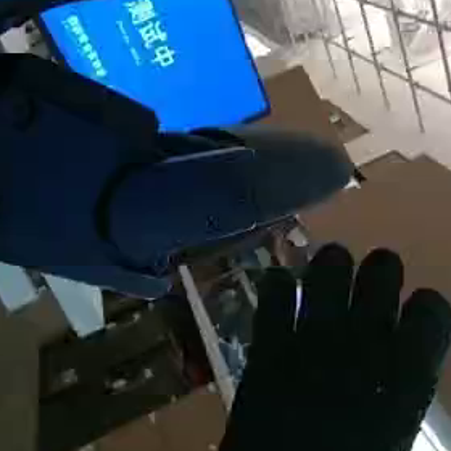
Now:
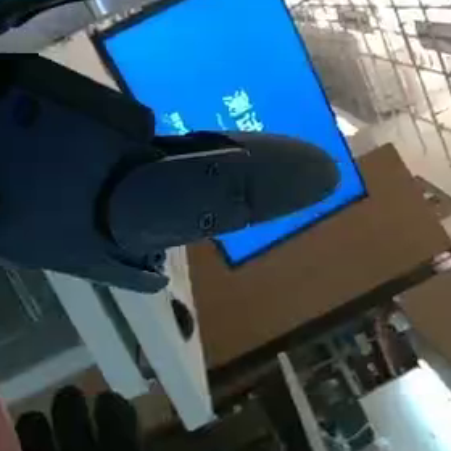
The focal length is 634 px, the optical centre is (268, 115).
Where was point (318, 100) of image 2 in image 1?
[226, 13]
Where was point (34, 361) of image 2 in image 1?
out of view
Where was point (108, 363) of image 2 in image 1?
out of view
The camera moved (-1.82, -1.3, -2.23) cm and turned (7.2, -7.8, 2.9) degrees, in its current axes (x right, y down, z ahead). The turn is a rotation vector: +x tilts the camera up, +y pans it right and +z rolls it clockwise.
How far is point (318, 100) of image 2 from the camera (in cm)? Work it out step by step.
In image 1: (226, 13)
Lens distortion: small
With the camera's turn undone = (226, 13) rotated by (-7.2, 7.8, -2.9) degrees = (309, 94)
Parallax in x = 309 − 318 = -9 px, too small to triangulate
Depth ≈ 129.5 cm
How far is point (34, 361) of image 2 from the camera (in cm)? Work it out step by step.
In image 1: out of view, so can't triangulate
Depth ≈ 130.0 cm
